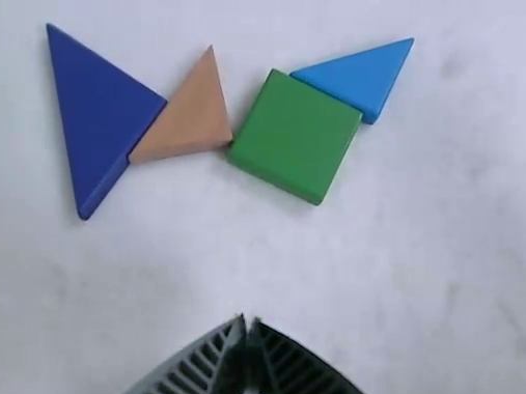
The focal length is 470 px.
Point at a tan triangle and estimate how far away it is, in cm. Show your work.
Location: (189, 114)
Endpoints: (167, 102), (225, 144)
Size in the image = √((225 − 167)² + (144 − 102)²) = 72 px
Actual size ≈ 2.5 cm
Distance = focal length × actual size / size in the image = 470 × 2.5 / 72 = 16.3 cm
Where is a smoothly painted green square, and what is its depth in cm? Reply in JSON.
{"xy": [296, 134], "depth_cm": 16.6}
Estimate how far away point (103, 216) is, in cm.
16.2
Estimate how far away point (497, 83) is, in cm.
18.0
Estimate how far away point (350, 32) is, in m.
0.178
